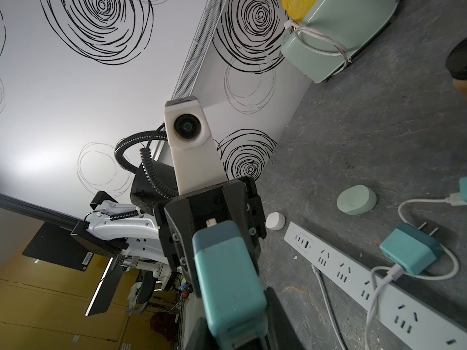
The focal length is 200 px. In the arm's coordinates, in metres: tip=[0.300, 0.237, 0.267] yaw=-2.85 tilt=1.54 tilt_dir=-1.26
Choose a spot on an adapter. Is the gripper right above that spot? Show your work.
Adapter: at (226, 272)
Going straight down, the gripper lands at: (239, 285)
Offset right in the image ~ 0.002 m
Offset up in the image ~ -0.003 m
Image right, in the arm's axes = (cos(yaw), sin(yaw)) = (cos(-2.85), sin(-2.85)) = (-0.958, -0.287)
Image up, in the arm's axes = (-sin(yaw), cos(yaw)) = (0.287, -0.958)
Move = offset right * image right + offset up * image up = 0.002 * (-0.958, -0.287) + (-0.003) * (0.287, -0.958) = (-0.003, 0.002) m
New position = tip + move = (0.300, 0.237) + (-0.003, 0.002) = (0.297, 0.239) m
Distance to move = sqrt((-0.003)**2 + 0.002**2) = 0.004 m
Lined up (within 0.02 m)? 0.004 < 0.02, so yes
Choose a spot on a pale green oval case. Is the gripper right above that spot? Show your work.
Pale green oval case: at (356, 200)
Going straight down, the gripper lands at: (239, 285)
Offset right in the image ~ 0.098 m
Offset up in the image ~ 0.234 m
Image right, in the arm's axes = (cos(yaw), sin(yaw)) = (cos(-2.85), sin(-2.85)) = (-0.958, -0.287)
Image up, in the arm's axes = (-sin(yaw), cos(yaw)) = (0.287, -0.958)
Move = offset right * image right + offset up * image up = 0.098 * (-0.958, -0.287) + 0.234 * (0.287, -0.958) = (-0.027, -0.252) m
New position = tip + move = (0.300, 0.237) + (-0.027, -0.252) = (0.273, -0.015) m
Distance to move = sqrt((-0.027)**2 + (-0.252)**2) = 0.253 m
Lined up (within 0.02 m)? 0.253 >= 0.02, so no
